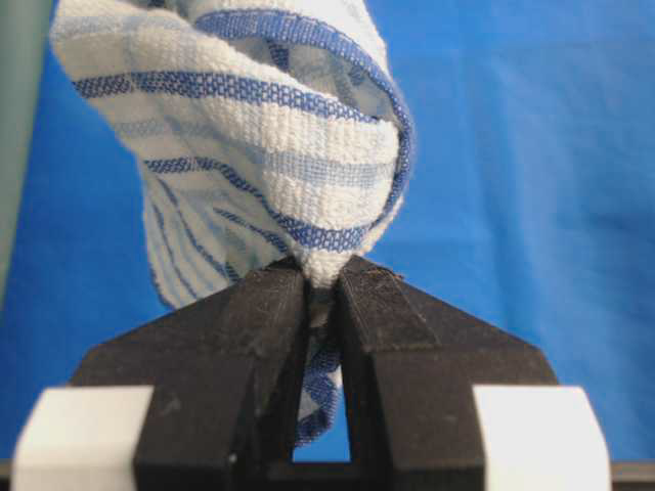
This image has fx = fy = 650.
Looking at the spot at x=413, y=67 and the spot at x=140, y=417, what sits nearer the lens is the spot at x=140, y=417.
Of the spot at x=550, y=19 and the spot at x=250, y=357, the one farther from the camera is the spot at x=550, y=19.
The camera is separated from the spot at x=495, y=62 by 64.1 centimeters.
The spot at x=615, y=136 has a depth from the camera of 60.0 centimeters.
